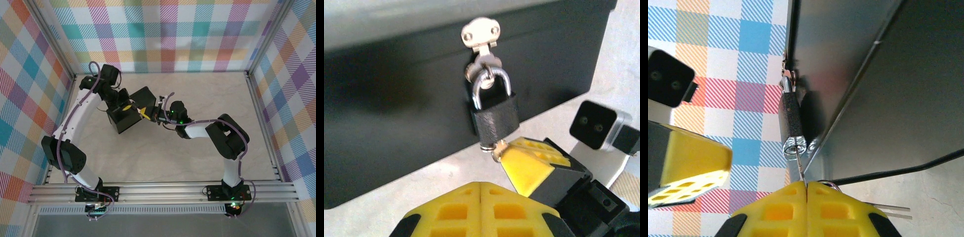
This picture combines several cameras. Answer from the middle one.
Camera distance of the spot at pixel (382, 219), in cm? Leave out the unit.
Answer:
32.3
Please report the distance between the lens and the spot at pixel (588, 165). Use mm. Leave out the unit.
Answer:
201
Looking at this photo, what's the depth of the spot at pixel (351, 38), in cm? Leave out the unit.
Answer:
22.8
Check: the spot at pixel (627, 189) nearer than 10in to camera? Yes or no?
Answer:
no
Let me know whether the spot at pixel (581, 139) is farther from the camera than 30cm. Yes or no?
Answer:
no
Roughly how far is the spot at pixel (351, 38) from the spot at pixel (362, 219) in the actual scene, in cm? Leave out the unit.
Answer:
27.1
